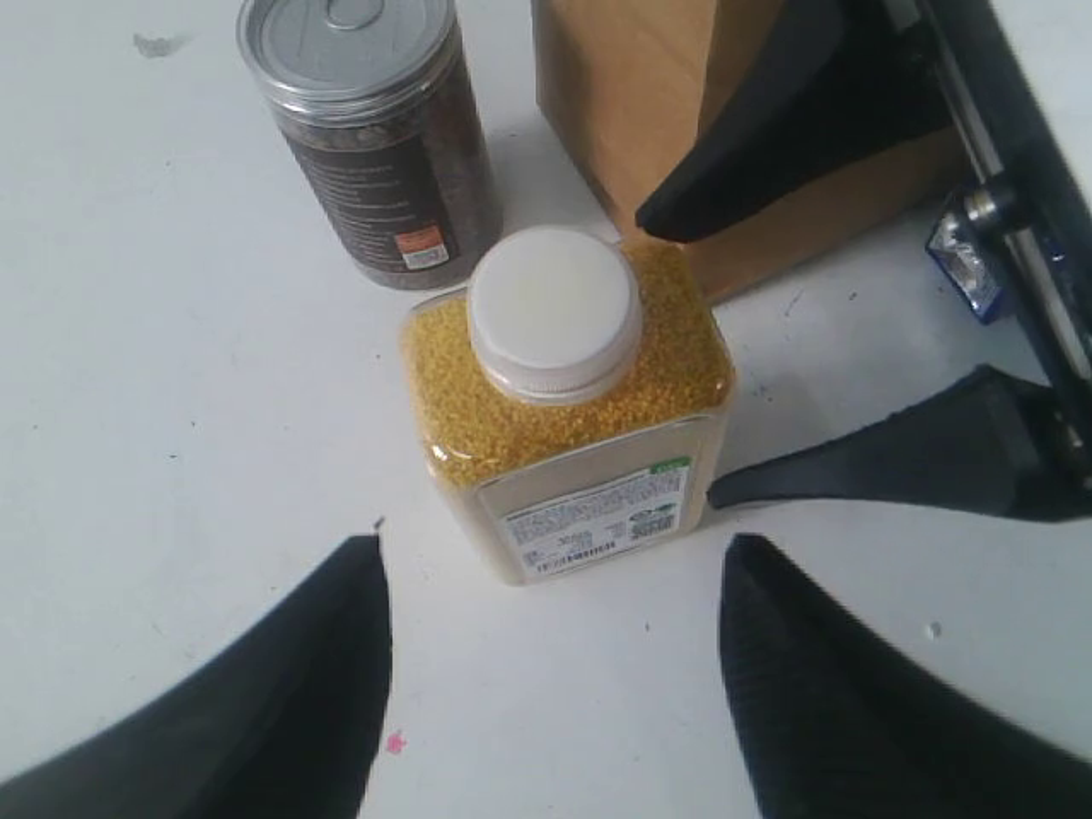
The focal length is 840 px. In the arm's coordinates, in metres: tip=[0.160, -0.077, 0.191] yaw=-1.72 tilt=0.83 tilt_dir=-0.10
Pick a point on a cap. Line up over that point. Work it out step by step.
Cap: at (555, 297)
Going straight down, the gripper lands at: (579, 719)
Error right in the image ~ -0.002 m
Error up in the image ~ 0.074 m
Image right, in the arm's axes = (cos(yaw), sin(yaw)) = (cos(-1.72), sin(-1.72)) = (-0.149, -0.989)
Image up, in the arm's axes = (-sin(yaw), cos(yaw)) = (0.989, -0.149)
Move = error right * image right + error up * image up = -0.002 * (-0.149, -0.989) + 0.074 * (0.989, -0.149) = (0.073, -0.009) m
New position = tip + move = (0.160, -0.077) + (0.073, -0.009) = (0.233, -0.086) m
Distance to move = sqrt(0.073**2 + (-0.009)**2) = 0.074 m
Lined up to begin with (within 0.02 m)? 0.074 >= 0.02, so no
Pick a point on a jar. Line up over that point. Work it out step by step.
Jar: at (570, 376)
Going straight down, the gripper lands at: (579, 719)
Error right in the image ~ 0.002 m
Error up in the image ~ 0.055 m
Image right, in the arm's axes = (cos(yaw), sin(yaw)) = (cos(-1.72), sin(-1.72)) = (-0.149, -0.989)
Image up, in the arm's axes = (-sin(yaw), cos(yaw)) = (0.989, -0.149)
Move = error right * image right + error up * image up = 0.002 * (-0.149, -0.989) + 0.055 * (0.989, -0.149) = (0.054, -0.010) m
New position = tip + move = (0.160, -0.077) + (0.054, -0.010) = (0.214, -0.087) m
Distance to move = sqrt(0.054**2 + (-0.010)**2) = 0.055 m
Lined up to begin with (within 0.02 m)? 0.055 >= 0.02, so no
